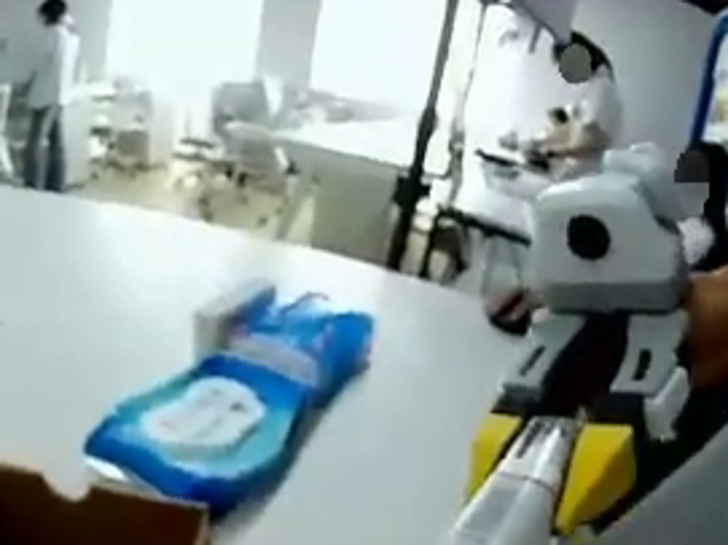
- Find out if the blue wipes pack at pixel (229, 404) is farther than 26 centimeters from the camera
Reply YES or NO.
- YES
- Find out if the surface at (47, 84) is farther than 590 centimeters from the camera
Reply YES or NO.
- NO
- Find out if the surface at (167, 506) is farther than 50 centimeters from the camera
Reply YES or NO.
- NO
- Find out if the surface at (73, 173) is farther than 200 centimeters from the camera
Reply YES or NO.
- YES
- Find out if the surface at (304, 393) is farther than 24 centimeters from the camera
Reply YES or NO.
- YES
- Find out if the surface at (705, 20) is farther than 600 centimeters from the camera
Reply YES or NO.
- NO
